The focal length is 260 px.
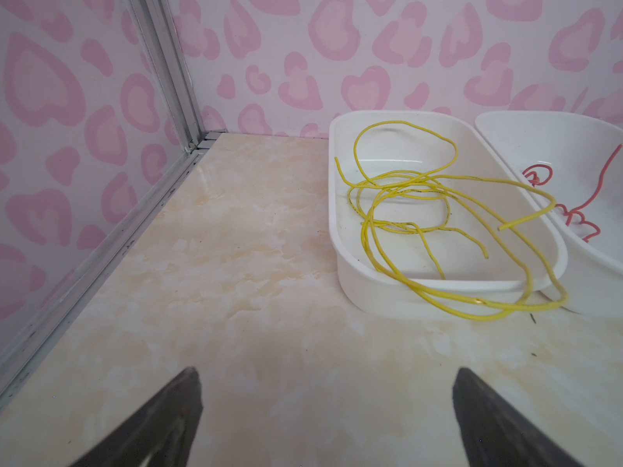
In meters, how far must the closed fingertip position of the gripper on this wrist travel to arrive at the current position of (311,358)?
0.103

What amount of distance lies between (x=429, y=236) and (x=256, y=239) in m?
0.176

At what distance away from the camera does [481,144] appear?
265 millimetres

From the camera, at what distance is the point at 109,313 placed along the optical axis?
22.2cm

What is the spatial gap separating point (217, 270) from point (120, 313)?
0.079 metres

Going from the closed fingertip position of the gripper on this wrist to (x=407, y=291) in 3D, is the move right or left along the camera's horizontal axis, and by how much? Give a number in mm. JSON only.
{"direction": "right", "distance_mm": 56}

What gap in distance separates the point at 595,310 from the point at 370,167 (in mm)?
248

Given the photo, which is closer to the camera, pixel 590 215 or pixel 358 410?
pixel 358 410

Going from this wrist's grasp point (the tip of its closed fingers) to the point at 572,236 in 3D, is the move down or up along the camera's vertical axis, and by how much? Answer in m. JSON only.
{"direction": "up", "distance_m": 0.049}

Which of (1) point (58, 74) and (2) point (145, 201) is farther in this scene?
(2) point (145, 201)

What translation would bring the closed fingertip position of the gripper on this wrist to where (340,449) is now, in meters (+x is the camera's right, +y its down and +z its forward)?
(0.014, 0.070, 0.062)

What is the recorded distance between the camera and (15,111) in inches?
9.67

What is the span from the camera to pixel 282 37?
370mm

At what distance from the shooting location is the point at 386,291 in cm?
16.7

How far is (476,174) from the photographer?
0.269 metres

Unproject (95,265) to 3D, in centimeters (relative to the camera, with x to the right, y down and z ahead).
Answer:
(-24.8, 3.4, 31.4)

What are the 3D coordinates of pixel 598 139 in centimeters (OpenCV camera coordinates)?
(34.4, -10.5, 29.7)

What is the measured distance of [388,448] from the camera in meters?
0.155

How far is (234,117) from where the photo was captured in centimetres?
45.8

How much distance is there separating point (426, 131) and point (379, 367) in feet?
0.814

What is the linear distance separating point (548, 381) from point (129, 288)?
1.094 ft

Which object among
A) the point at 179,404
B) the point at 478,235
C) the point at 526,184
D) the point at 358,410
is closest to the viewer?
the point at 179,404

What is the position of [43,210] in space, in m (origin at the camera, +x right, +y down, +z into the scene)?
(-0.265, -0.022, 0.273)

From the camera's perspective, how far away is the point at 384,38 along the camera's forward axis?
351mm

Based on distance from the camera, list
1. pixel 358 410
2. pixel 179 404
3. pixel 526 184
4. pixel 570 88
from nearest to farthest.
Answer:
pixel 179 404 → pixel 358 410 → pixel 526 184 → pixel 570 88

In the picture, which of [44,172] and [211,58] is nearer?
[44,172]

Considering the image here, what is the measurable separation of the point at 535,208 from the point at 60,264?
0.454 m
